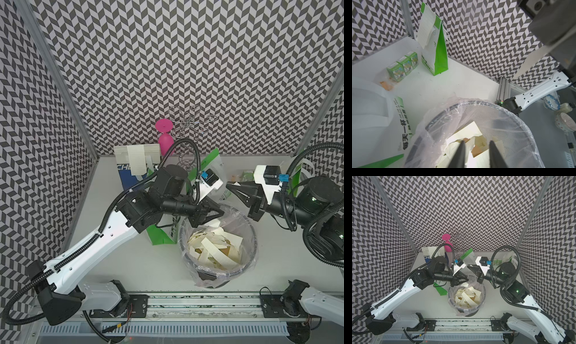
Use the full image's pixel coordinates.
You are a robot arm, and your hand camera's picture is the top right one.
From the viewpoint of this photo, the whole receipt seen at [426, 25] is 406 mm away.
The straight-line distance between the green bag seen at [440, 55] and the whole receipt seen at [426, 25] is 123 mm.
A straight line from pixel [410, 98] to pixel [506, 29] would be 568 mm long.
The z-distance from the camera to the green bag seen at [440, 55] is 479 mm.
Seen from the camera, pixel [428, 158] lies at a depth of 142 mm.
